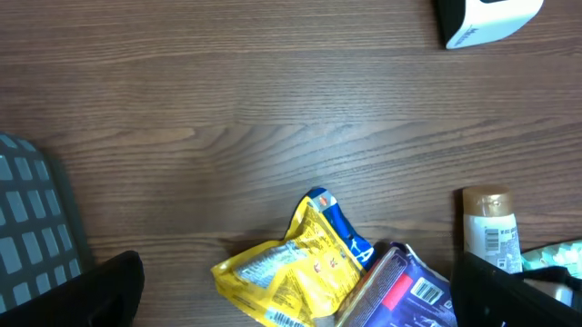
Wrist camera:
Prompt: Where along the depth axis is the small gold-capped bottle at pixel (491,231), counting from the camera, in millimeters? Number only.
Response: 323

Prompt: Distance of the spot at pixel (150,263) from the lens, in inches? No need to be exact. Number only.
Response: 13

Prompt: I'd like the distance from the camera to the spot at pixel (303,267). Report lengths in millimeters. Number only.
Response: 321

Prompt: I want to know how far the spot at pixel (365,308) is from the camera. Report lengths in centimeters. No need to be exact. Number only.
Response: 30

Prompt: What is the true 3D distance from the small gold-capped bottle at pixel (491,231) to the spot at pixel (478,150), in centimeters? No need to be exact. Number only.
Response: 10

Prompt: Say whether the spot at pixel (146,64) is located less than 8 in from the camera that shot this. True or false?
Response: false

